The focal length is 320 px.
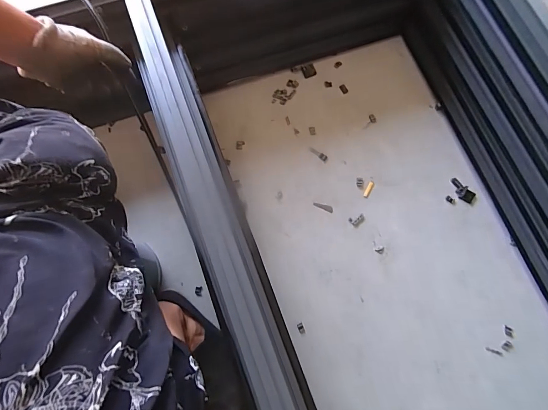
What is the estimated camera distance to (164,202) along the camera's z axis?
66.0cm

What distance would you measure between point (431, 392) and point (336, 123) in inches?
21.97

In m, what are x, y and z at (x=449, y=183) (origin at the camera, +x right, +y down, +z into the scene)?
(0.371, -0.045, 0.679)

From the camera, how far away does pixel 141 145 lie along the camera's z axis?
0.702 meters

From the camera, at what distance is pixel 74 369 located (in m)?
0.187

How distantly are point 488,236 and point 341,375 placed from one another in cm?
40.5

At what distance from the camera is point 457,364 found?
0.604m

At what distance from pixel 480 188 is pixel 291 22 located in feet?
1.729

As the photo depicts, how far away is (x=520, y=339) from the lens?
23.97 inches

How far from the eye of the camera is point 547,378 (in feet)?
1.924

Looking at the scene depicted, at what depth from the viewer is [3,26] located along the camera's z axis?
33.1cm

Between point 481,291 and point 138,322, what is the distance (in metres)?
0.631

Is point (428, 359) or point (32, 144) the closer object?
point (32, 144)

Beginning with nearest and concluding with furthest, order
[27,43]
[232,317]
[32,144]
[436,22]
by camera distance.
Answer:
1. [32,144]
2. [27,43]
3. [232,317]
4. [436,22]

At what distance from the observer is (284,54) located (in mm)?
708

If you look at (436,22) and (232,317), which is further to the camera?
(436,22)

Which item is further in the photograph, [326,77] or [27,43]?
[326,77]

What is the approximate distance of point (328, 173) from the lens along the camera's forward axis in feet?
2.227

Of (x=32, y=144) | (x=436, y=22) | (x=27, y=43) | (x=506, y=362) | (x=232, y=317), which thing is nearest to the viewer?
(x=32, y=144)

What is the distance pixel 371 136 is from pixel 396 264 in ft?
0.908

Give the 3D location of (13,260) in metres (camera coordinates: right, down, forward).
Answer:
(-0.177, 0.038, 0.219)

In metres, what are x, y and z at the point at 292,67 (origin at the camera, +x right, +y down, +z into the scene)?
(0.042, -0.310, 0.726)

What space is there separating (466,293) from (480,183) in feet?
0.780
